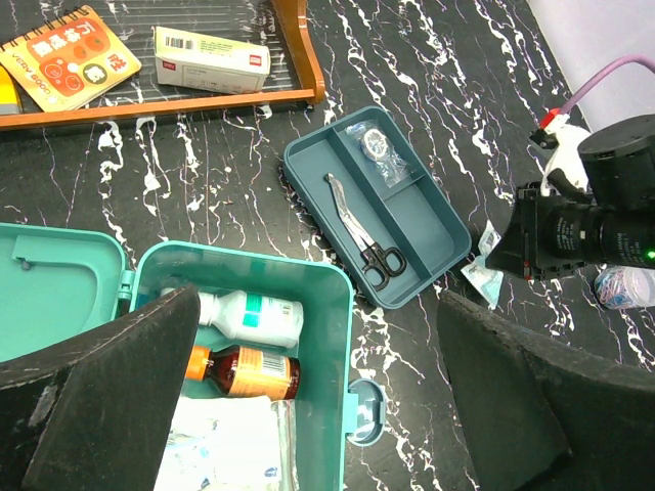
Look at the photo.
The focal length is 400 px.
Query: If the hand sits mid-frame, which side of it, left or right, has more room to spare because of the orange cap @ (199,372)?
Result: right
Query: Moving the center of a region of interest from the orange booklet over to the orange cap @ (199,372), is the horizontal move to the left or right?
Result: right
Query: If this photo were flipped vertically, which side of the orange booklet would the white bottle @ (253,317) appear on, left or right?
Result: right
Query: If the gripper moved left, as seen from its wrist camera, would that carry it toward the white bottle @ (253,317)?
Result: yes
